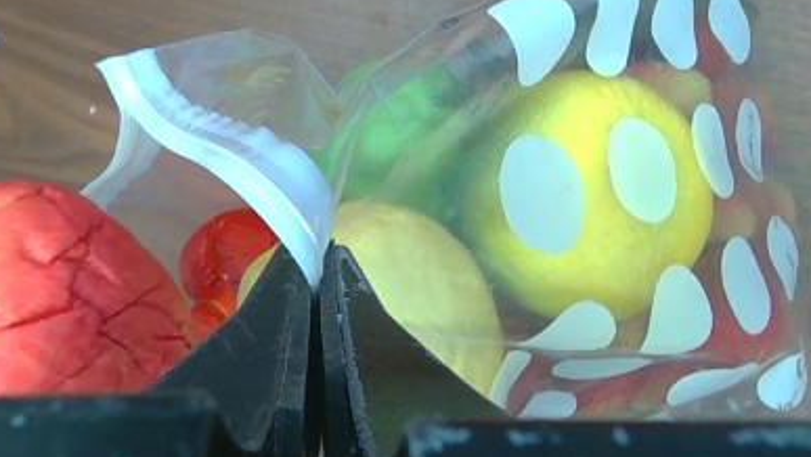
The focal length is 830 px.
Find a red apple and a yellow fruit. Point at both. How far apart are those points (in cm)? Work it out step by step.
Red apple: at (22, 294), depth ≈ 14.8 cm
Yellow fruit: at (589, 196), depth ≈ 21.4 cm
Gap across the image ≈ 12.4 cm
Depth gap = 21.4 − 14.8 = 6.6 cm
Distance = √(gap across the image² + depth gap²) = √(12.4² + 6.6²) = 14.0 cm
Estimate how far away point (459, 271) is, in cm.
19.4
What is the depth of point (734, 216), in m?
0.243
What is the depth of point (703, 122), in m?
0.240
